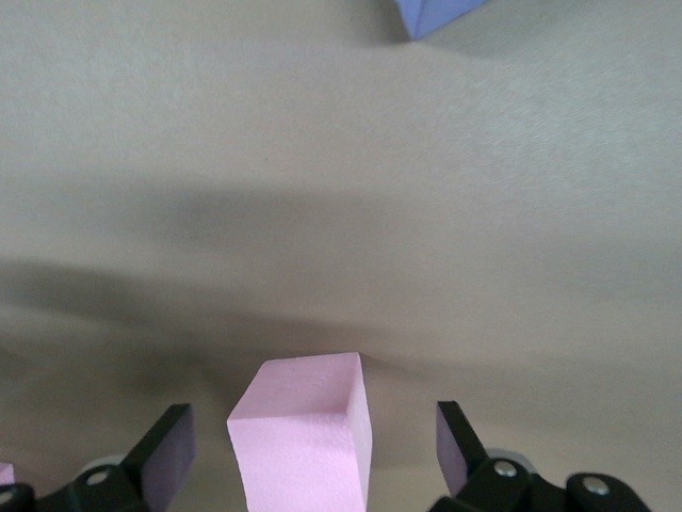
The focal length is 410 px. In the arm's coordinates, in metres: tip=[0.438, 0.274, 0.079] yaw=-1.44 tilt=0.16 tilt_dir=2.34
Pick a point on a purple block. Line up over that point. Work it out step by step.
Purple block: pixel (424, 16)
Where the gripper would land: (341, 331)
Offset right in the image: about 0.042 m
Offset up in the image: about 0.157 m
Image right, in the arm's axes = (cos(yaw), sin(yaw)) = (cos(-1.44), sin(-1.44)) = (0.130, -0.991)
Image up, in the arm's axes = (-sin(yaw), cos(yaw)) = (0.991, 0.130)
Move = offset right * image right + offset up * image up = 0.042 * (0.130, -0.991) + 0.157 * (0.991, 0.130) = (0.161, -0.021) m
Target = tip + move = (0.438, 0.274) + (0.161, -0.021) = (0.599, 0.253) m
Distance to move = sqrt(0.161^2 + (-0.021)^2) = 0.162 m
Lined up already (within 0.02 m)? 0.162 >= 0.02, so no
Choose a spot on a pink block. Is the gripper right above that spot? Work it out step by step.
Pink block: pixel (299, 427)
Where the gripper would land: (341, 331)
Offset right in the image: about -0.011 m
Offset up in the image: about -0.019 m
Image right, in the arm's axes = (cos(yaw), sin(yaw)) = (cos(-1.44), sin(-1.44)) = (0.130, -0.991)
Image up, in the arm's axes = (-sin(yaw), cos(yaw)) = (0.991, 0.130)
Move = offset right * image right + offset up * image up = -0.011 * (0.130, -0.991) + (-0.019) * (0.991, 0.130) = (-0.020, 0.008) m
Target = tip + move = (0.438, 0.274) + (-0.020, 0.008) = (0.418, 0.282) m
Distance to move = sqrt((-0.020)^2 + 0.008^2) = 0.022 m
Lined up (within 0.02 m)? 0.022 >= 0.02, so no
